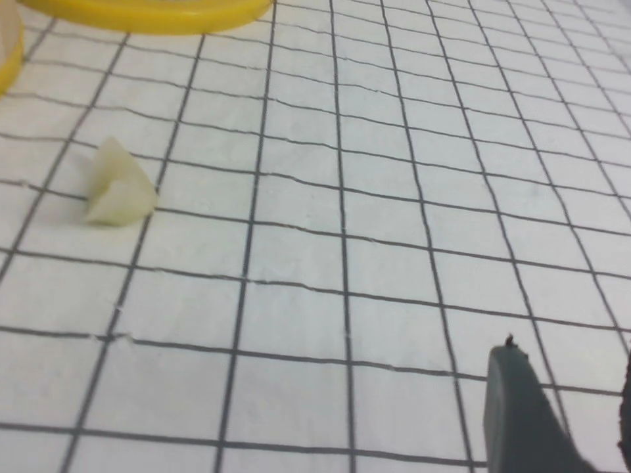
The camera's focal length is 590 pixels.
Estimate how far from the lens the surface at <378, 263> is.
About 296mm

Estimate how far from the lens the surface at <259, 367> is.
About 238mm

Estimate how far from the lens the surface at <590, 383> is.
About 267mm

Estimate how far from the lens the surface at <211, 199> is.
About 307mm

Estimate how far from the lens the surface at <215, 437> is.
About 213mm

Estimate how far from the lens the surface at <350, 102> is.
About 408mm

